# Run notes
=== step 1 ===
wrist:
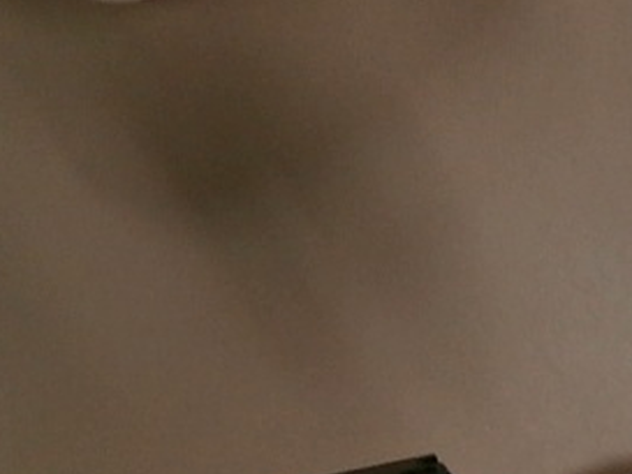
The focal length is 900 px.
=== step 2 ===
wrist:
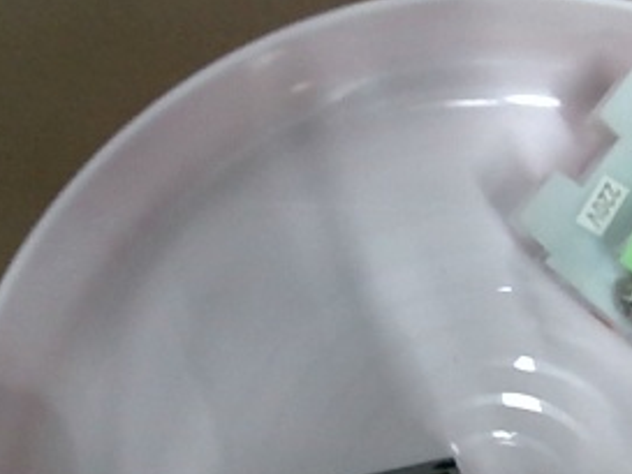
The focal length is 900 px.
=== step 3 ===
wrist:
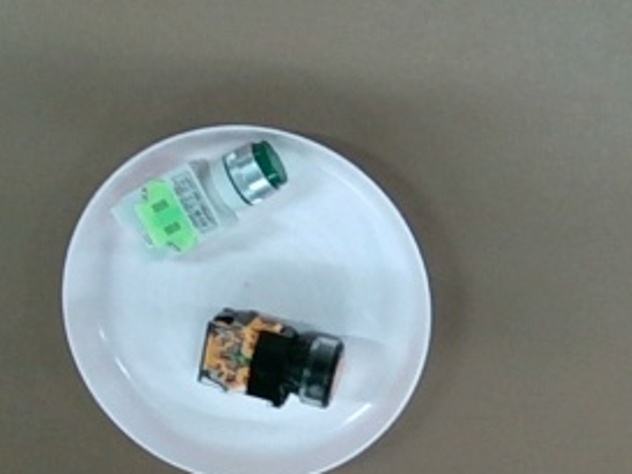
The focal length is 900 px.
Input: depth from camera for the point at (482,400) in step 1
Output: 43.0 cm.
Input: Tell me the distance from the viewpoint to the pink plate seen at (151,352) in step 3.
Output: 47.9 cm.
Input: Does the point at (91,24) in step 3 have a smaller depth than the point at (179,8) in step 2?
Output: No.
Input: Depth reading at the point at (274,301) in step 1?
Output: 45.3 cm.
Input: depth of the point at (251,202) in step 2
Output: 15.6 cm.
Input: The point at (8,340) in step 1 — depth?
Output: 48.1 cm.
